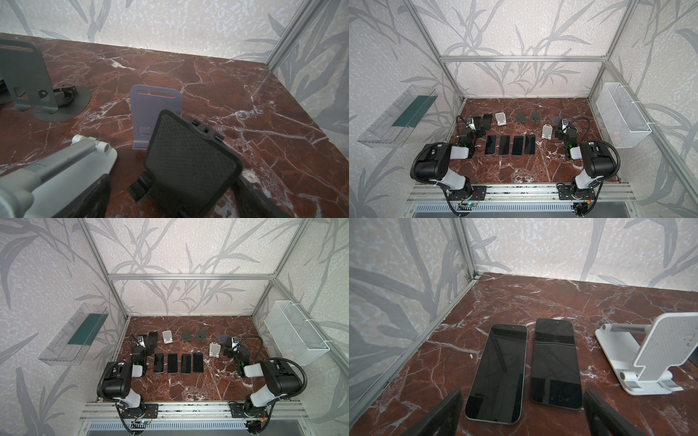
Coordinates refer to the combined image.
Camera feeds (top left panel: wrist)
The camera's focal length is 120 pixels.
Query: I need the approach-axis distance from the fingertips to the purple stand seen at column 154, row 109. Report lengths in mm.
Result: 65
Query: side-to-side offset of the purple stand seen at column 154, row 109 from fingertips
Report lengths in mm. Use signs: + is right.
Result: -16
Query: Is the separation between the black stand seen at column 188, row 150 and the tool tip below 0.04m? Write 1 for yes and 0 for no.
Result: 1
